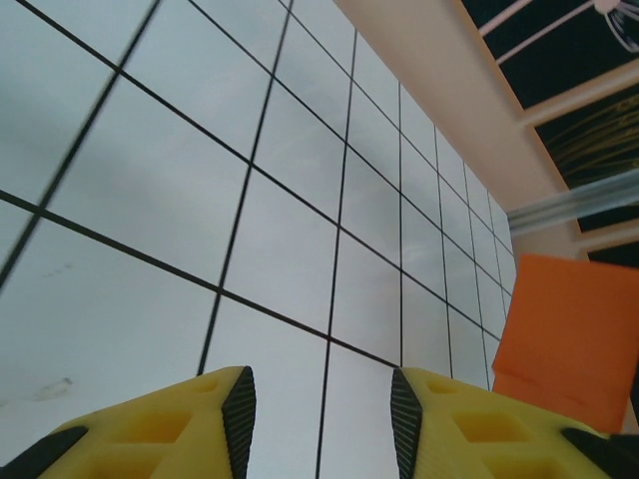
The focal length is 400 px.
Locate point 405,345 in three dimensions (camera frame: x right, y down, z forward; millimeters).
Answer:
(83, 98, 373)

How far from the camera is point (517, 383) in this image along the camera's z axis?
0.981 feet

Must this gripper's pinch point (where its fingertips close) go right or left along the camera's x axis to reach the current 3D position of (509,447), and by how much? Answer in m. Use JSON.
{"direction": "right", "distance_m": 0.028}

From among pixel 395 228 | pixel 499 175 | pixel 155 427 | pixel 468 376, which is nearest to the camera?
pixel 155 427

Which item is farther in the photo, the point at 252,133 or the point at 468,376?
the point at 468,376

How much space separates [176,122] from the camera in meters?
0.248

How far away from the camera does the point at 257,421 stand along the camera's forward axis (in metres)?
0.229

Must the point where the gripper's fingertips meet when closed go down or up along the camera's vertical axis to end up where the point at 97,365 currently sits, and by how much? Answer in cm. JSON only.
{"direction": "down", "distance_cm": 2.2}

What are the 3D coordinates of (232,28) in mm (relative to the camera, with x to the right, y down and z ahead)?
(-69, -171, 314)

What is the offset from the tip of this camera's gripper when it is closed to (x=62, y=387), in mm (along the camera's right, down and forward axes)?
(-109, 27, 71)

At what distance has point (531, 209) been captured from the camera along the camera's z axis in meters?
0.805

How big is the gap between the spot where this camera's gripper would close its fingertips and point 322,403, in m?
0.195

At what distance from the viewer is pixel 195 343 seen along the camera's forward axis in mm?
215

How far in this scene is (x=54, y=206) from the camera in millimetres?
182

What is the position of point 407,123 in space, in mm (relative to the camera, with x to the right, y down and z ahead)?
(123, -161, 536)

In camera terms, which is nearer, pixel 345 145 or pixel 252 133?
pixel 252 133

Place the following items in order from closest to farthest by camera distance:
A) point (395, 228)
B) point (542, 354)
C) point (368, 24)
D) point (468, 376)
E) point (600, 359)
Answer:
point (600, 359), point (542, 354), point (395, 228), point (468, 376), point (368, 24)

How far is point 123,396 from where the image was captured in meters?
0.181

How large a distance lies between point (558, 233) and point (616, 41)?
0.370m

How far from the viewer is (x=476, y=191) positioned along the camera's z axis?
0.682 metres

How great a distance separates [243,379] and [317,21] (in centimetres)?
43.1

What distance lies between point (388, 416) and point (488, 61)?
487mm

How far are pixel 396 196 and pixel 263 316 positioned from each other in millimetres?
250

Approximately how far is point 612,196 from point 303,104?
2.167ft

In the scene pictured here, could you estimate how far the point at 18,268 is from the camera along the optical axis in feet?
0.540

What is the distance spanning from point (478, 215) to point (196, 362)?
56.5 centimetres

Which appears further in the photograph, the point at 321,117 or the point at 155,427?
the point at 321,117
